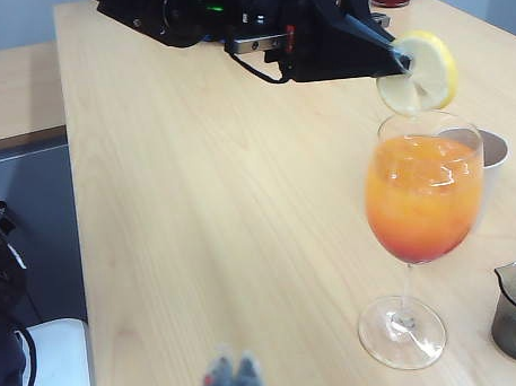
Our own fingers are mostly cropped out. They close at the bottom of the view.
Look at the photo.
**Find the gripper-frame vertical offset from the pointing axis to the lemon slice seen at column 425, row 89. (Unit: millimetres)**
The gripper should go 52 mm down.

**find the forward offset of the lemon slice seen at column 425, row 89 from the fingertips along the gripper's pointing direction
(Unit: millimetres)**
Looks like 257 mm.

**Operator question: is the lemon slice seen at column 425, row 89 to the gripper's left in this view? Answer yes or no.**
no

